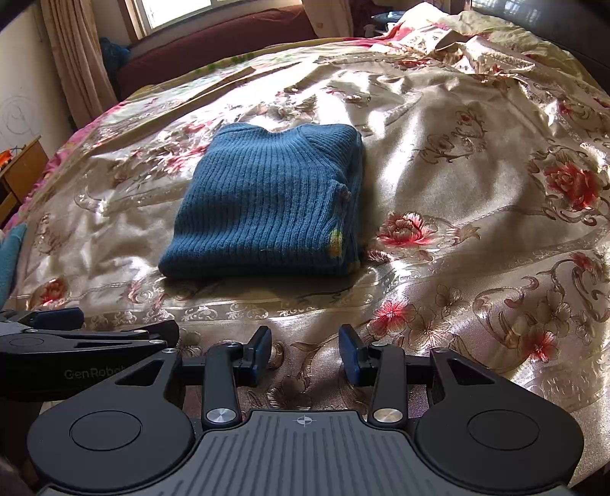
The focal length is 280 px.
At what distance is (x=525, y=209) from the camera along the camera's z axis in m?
0.21

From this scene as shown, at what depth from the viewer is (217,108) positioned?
552 millimetres

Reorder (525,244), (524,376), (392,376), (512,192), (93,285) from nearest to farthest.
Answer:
(392,376)
(524,376)
(525,244)
(512,192)
(93,285)

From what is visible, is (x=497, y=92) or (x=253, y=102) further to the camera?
(x=253, y=102)

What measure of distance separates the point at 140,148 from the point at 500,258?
642mm

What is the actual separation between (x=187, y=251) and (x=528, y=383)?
0.26 meters

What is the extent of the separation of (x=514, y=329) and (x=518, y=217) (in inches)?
5.09

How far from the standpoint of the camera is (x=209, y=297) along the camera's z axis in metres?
0.21

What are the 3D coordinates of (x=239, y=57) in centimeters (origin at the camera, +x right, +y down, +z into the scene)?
(-30.2, -93.4, 101.7)

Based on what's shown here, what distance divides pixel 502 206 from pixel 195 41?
2.29m

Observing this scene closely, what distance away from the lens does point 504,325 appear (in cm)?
13.6

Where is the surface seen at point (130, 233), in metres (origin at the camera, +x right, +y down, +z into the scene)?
(-0.222, -0.038, 0.312)

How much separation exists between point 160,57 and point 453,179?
92.93 inches

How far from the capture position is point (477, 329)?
0.459 feet

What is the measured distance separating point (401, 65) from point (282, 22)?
1.55m

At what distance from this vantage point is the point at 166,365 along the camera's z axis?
72mm

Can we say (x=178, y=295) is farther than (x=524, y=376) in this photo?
Yes

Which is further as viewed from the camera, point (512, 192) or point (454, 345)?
point (512, 192)

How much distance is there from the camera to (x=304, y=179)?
233 millimetres

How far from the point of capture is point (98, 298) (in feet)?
0.76

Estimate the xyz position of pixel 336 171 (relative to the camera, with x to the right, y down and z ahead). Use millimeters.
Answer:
(26, -79, 236)

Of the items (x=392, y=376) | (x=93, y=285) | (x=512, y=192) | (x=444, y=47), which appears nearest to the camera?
(x=392, y=376)

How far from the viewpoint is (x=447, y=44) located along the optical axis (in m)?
0.55
